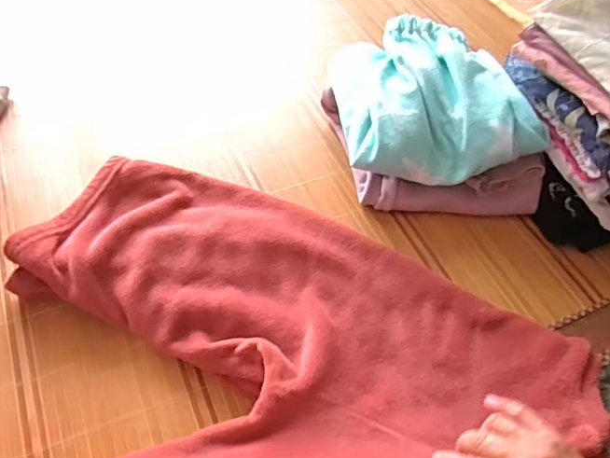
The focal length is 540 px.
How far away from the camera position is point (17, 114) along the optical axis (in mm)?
809

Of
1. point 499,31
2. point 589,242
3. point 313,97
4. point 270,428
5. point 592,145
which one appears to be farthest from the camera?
point 499,31

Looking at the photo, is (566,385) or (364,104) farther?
(364,104)

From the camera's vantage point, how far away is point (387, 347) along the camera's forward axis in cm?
56.4

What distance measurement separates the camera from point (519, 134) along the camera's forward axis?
62.2 cm

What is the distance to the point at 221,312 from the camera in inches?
21.94

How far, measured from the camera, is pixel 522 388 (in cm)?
53.0

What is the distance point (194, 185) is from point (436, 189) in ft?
0.997

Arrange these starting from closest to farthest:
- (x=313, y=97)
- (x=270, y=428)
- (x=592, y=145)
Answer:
(x=270, y=428) < (x=592, y=145) < (x=313, y=97)

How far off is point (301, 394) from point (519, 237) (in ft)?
1.194

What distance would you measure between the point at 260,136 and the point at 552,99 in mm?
392

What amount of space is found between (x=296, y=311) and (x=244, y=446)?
0.165 metres

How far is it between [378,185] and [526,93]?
0.213m

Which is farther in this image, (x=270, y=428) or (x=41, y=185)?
(x=41, y=185)

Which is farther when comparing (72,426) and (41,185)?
(41,185)

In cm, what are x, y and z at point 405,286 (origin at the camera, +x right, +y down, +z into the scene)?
(11.4, 6.7, 60.8)

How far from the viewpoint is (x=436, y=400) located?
20.65 inches

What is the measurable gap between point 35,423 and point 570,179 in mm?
635

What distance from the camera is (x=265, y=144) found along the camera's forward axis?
0.789 meters

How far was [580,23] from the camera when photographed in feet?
1.967

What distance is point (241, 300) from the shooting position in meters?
0.573

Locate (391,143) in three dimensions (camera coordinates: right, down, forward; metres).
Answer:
(0.103, -0.101, 0.645)

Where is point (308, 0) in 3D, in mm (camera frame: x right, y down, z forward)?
(8, -432, 1048)
